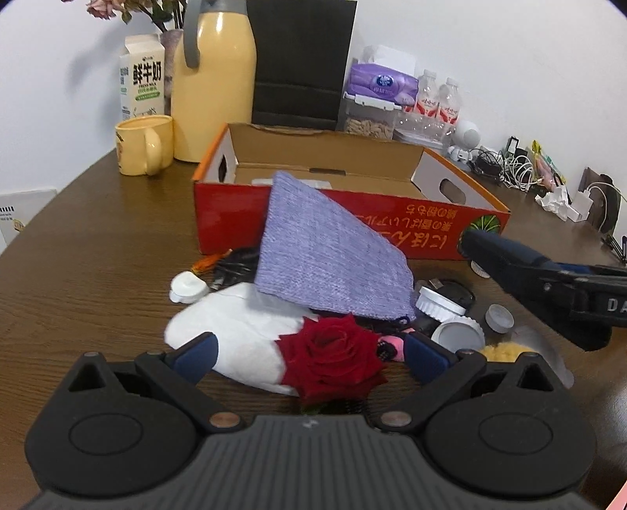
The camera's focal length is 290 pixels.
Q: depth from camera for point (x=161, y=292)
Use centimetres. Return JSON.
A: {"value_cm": 21.0}
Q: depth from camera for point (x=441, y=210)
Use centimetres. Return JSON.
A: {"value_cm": 25.4}
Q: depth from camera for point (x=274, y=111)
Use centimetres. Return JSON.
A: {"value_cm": 52.0}
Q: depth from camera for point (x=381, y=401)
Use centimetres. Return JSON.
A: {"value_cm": 16.6}
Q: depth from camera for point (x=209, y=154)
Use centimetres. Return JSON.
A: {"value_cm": 25.8}
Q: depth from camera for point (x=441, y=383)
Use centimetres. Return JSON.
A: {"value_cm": 7.4}
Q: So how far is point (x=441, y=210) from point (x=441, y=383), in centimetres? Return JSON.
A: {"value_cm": 21.7}
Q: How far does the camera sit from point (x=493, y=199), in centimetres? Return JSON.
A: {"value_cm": 30.0}
